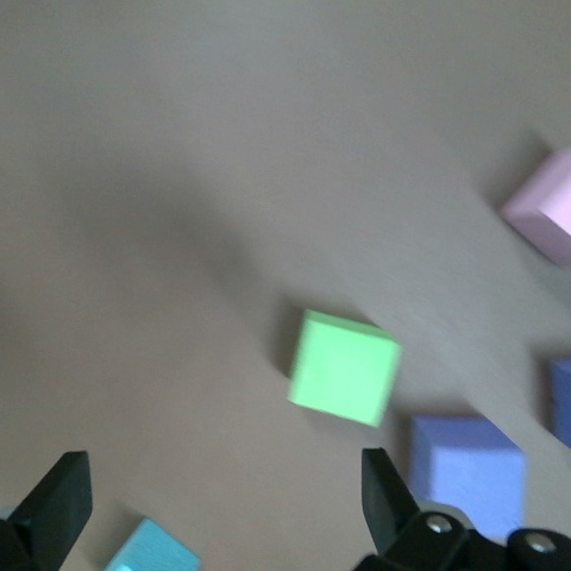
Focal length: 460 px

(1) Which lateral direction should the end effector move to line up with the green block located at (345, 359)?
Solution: Right.
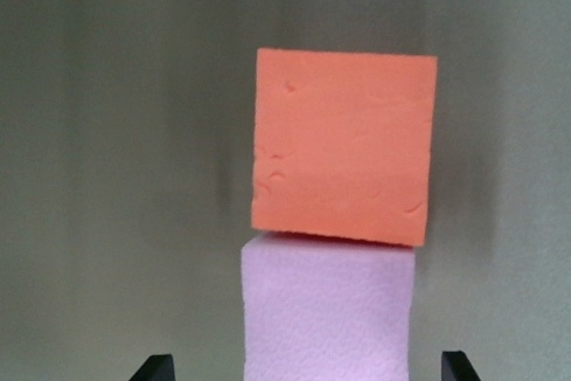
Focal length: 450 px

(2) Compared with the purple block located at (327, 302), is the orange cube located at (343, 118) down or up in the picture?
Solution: Up.
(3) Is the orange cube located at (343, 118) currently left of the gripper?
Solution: Nope.
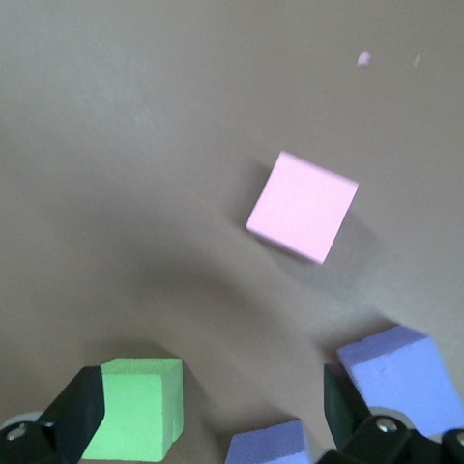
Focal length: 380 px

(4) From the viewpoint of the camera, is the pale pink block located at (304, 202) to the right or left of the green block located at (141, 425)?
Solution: Right.
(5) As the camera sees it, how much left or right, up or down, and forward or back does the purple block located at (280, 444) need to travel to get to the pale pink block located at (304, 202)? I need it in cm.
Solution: Right by 1.6 centimetres, up by 17.4 centimetres and back by 0.6 centimetres.
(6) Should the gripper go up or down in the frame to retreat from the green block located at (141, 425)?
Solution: Up.
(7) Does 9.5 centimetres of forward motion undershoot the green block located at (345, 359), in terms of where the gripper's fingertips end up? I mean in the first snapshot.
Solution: Yep.
